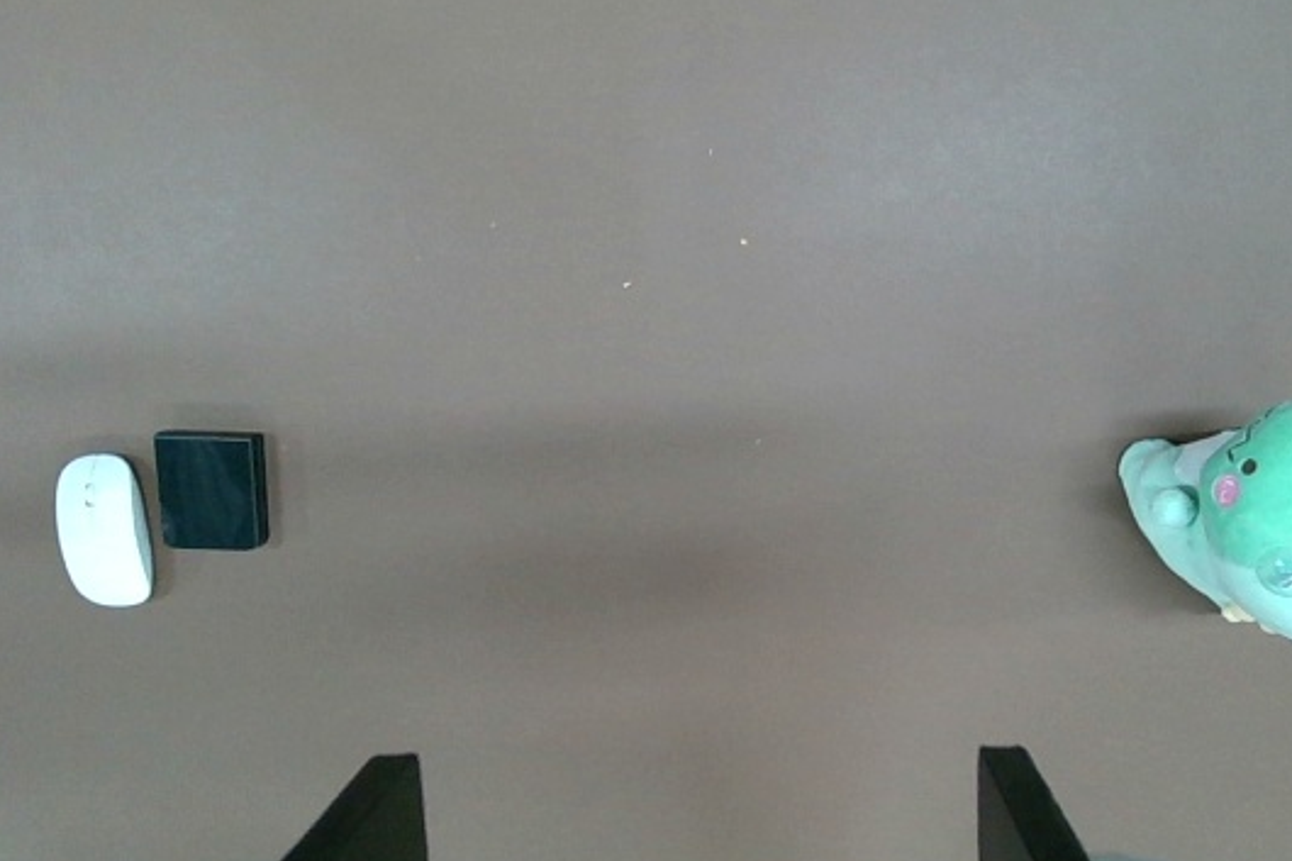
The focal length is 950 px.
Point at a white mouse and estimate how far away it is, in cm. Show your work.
Position in the image: (101, 510)
Edges: (90, 454), (114, 606)
Apparent size = sqrt((114 - 90)^2 + (606 - 454)^2) = 154 px
Real size ≈ 11.3 cm
Distance from the camera = focal length * real size / apparent size = 950 * 11.3 / 154 = 69.7 cm
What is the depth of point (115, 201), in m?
0.65
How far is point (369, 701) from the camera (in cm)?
69.6
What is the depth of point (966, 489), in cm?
63.7
